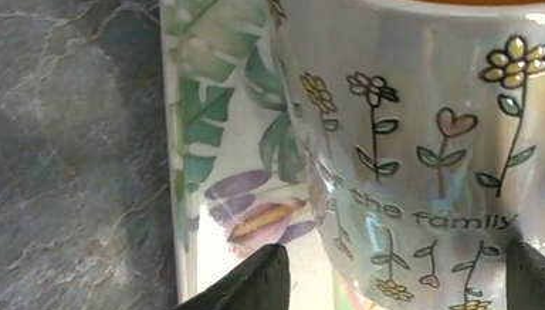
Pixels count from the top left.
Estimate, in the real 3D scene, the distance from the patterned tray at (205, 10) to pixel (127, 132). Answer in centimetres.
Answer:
4.2cm
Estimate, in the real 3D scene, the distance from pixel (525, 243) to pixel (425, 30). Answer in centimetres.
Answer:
6.2cm
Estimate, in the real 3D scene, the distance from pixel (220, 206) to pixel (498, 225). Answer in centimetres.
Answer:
10.1cm
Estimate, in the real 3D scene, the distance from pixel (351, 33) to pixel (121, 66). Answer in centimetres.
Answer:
10.3cm
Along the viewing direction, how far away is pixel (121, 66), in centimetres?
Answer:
18.7cm
